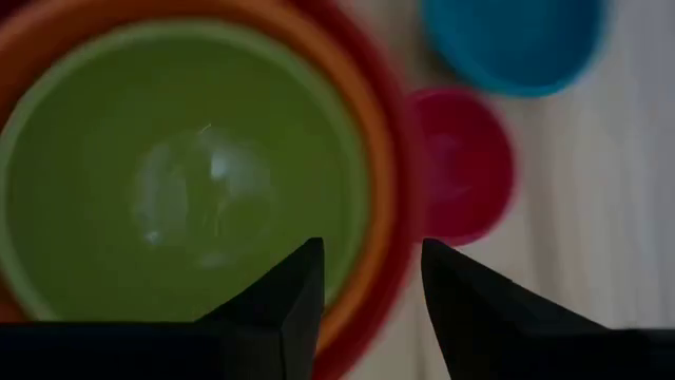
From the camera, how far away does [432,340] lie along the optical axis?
294 millimetres

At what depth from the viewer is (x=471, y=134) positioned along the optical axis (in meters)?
0.276

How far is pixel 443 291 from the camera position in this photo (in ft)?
0.282

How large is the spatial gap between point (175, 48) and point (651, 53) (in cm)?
43.4

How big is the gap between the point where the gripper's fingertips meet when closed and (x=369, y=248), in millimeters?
81

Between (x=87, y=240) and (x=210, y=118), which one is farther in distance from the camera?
(x=210, y=118)

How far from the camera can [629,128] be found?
0.332 m

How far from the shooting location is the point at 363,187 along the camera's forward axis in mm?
196

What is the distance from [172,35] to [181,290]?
0.148 metres

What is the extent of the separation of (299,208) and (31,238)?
5.71 inches

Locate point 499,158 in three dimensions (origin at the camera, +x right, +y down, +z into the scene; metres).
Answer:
(0.125, -0.026, 0.267)

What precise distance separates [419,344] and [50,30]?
330mm

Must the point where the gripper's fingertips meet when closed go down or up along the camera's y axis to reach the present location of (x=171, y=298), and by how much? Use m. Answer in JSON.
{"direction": "down", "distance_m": 0.043}

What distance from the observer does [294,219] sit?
0.220m

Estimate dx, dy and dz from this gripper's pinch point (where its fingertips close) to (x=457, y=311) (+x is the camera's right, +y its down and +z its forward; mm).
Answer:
(17, 9, -30)

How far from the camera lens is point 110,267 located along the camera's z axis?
0.638 feet

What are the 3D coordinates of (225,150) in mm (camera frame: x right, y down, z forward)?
(-79, -28, 236)

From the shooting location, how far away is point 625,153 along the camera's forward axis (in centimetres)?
33.1

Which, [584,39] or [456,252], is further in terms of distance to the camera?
[584,39]

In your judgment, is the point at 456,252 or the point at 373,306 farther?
the point at 373,306

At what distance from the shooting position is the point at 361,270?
7.37 inches

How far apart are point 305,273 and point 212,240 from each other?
6.35 inches

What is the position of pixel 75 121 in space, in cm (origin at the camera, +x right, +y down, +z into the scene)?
(-15.7, -4.1, 20.1)

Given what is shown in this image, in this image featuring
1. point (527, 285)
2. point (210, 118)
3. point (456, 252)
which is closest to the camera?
point (456, 252)

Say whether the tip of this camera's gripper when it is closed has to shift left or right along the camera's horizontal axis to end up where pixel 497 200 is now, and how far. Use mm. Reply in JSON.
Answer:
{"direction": "right", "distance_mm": 111}

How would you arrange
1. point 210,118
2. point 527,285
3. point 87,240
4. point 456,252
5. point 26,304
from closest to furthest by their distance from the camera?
1. point 456,252
2. point 26,304
3. point 87,240
4. point 210,118
5. point 527,285

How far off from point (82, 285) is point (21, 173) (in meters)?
0.069
